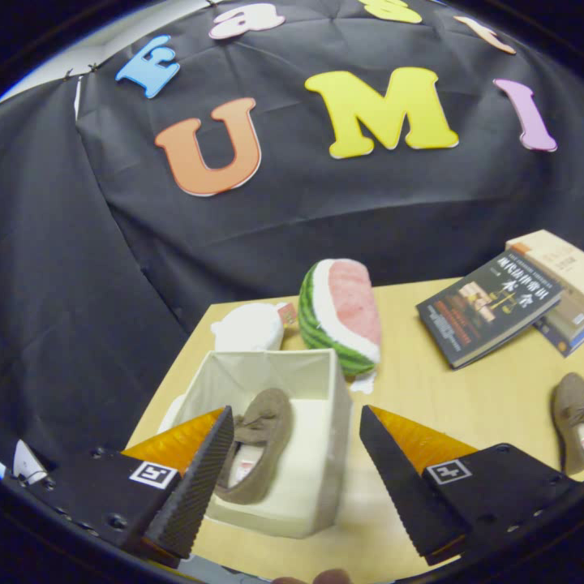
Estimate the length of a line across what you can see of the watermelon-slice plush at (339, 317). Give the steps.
Actual span ≈ 13.6 cm
Edge pixels: (298, 317), (378, 317)
Span in the image = 378 - 298 = 80 px
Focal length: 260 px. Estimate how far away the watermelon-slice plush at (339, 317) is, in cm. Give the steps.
Depth = focal length × actual span / span in the image = 260 × 13.6 / 80 = 44.2 cm
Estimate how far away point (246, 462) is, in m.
0.322
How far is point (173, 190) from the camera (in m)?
0.672
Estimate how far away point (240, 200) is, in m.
0.678
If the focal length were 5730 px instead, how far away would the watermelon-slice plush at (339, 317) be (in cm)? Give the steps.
Depth = focal length × actual span / span in the image = 5730 × 13.6 / 80 = 974.1 cm
